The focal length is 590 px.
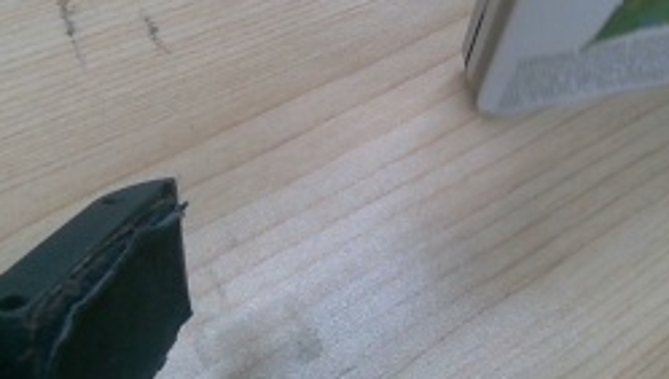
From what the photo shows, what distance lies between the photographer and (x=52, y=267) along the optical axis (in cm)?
7.1

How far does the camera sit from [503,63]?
140 mm

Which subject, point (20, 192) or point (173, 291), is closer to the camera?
point (173, 291)

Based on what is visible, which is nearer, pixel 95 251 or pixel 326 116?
pixel 95 251

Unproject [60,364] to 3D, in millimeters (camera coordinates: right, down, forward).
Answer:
(-30, 19, 67)

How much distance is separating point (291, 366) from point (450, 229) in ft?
0.161

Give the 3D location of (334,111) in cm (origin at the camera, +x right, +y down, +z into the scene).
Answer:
(0.0, -2.1, 15.9)

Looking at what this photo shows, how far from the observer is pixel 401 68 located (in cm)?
16.5

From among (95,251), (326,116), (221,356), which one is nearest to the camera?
(95,251)

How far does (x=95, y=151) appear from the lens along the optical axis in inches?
6.06

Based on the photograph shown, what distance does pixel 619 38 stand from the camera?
139 mm

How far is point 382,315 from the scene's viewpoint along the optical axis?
0.439ft

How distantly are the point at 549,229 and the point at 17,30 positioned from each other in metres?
0.158

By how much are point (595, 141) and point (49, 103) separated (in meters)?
0.147

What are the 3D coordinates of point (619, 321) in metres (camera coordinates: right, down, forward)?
(0.066, 0.031, 0.131)

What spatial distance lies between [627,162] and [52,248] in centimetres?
13.6

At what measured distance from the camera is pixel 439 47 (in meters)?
0.168

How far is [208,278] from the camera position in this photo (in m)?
0.139

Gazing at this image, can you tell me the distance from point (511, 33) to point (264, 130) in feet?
0.222

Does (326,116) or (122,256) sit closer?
(122,256)

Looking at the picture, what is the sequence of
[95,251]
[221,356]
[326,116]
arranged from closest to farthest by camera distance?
1. [95,251]
2. [221,356]
3. [326,116]

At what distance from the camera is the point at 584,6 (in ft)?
0.416

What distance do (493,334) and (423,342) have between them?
0.016m
